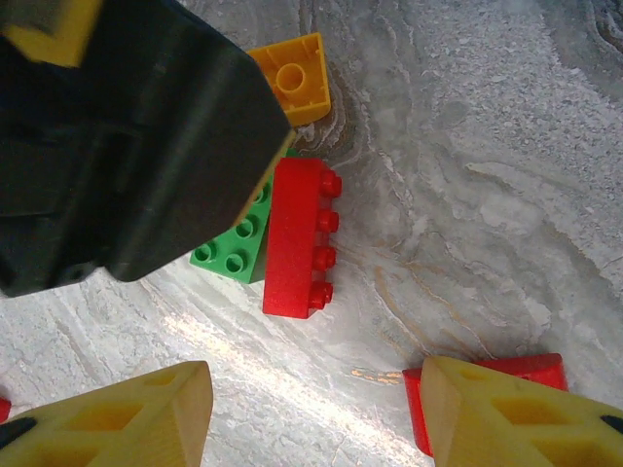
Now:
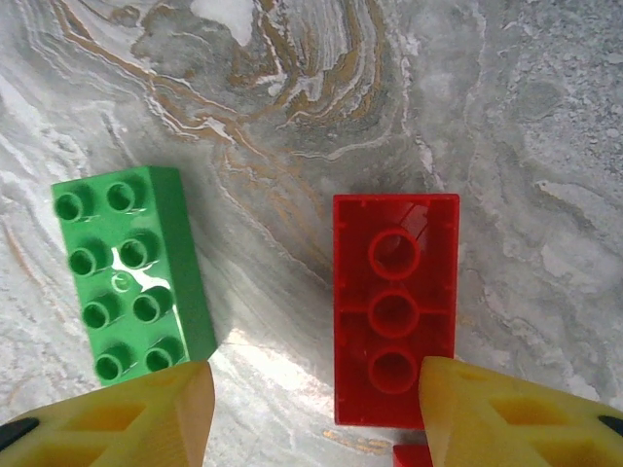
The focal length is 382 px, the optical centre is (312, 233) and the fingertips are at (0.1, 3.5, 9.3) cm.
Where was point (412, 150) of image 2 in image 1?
[378, 159]
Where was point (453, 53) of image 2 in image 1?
[392, 95]
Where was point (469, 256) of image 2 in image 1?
[430, 223]
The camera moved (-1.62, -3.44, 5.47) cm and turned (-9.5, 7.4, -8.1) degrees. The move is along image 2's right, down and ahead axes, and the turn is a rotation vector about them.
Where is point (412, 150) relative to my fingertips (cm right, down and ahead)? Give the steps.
Match in image 1: (378, 159)
Lens distortion: small
Corrected for the turn = (378, 159) rotated by (9.5, -7.4, 8.1) degrees = (344, 99)
Shift in x = 344 - 412 = -68 px
Pixels from centre = 344 - 312 = 32 px
Depth = (focal length × move right - pixels from centre × move ahead) / shift = (382 × (-1.62) - 32 × 5.47) / (-68) = (-618.84 - 175.04) / (-68) = -793.88 / (-68) = 11.7 cm
Right of the camera = (x - centre x) × depth / focal length = (412 - 312) × 11.7 / 382 = 3.1 cm
Down from the camera = (y - centre y) × depth / focal length = (150 - 233) × 11.7 / 382 = -2.5 cm
From the fingertips = (right, down, depth) - fingertips = (3.1, -2.5, 11.7) - (0.1, 3.5, 9.3) = (3.0, -6.0, 2.4) cm
Would the fingertips close on that exact spot? no
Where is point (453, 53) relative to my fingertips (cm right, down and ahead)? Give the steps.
Match in image 1: (392, 95)
Lens distortion: small
Corrected for the turn = (392, 95) rotated by (9.5, -7.4, 8.1) degrees = (370, 33)
Shift in x = 370 - 453 = -83 px
Pixels from centre = 370 - 312 = 58 px
Depth = (focal length × move right - pixels from centre × move ahead) / shift = (382 × (-1.62) - 58 × 5.47) / (-83) = (-618.84 - 317.26) / (-83) = -936.1 / (-83) = 11.3 cm
Right of the camera = (x - centre x) × depth / focal length = (453 - 312) × 11.3 / 382 = 4.2 cm
Down from the camera = (y - centre y) × depth / focal length = (53 - 233) × 11.3 / 382 = -5.3 cm
From the fingertips = (right, down, depth) - fingertips = (4.2, -5.3, 11.3) - (0.1, 3.5, 9.3) = (4.1, -8.8, 2.0) cm
Would the fingertips close on that exact spot? no
